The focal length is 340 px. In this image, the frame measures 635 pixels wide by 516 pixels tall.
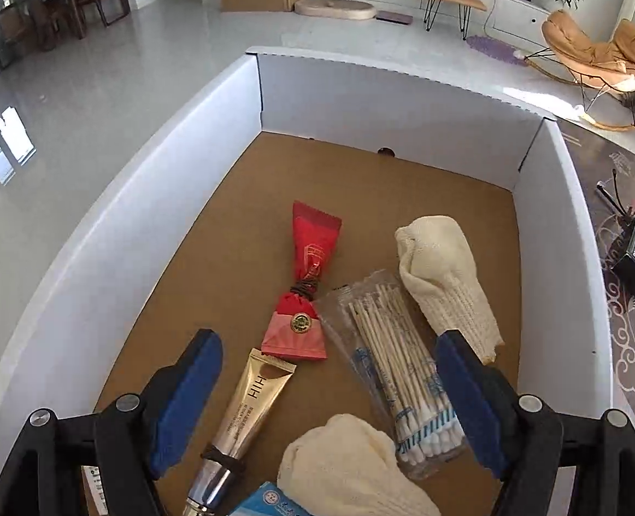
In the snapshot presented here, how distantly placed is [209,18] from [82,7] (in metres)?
1.97

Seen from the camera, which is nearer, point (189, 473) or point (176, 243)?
point (189, 473)

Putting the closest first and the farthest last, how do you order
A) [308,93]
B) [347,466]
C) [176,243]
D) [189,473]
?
[347,466], [189,473], [176,243], [308,93]

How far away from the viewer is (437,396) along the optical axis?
0.629 feet

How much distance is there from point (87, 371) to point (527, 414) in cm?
24.8

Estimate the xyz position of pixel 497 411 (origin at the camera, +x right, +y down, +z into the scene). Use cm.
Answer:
(4.4, 3.8, 6.8)

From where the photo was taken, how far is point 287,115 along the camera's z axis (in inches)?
13.73

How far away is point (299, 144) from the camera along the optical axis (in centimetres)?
35.1

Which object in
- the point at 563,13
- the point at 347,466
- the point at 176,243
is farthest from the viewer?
the point at 563,13

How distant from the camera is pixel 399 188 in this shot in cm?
31.7

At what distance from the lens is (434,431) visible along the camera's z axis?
0.18m

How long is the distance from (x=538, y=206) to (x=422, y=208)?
10.9 centimetres

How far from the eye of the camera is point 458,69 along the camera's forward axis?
158.7cm

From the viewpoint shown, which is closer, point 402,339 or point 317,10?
point 402,339

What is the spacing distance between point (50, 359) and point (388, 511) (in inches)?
8.56

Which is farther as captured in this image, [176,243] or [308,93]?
[308,93]

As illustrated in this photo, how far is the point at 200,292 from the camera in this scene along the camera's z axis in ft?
0.83

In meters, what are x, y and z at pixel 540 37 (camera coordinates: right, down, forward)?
(1.736, -1.699, 1.762)

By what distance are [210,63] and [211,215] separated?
1887 mm

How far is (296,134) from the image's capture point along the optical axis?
0.36 m

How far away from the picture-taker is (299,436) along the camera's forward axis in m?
0.20

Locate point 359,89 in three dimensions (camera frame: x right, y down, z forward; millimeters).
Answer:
(41, -165, 298)

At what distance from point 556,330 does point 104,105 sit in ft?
7.21
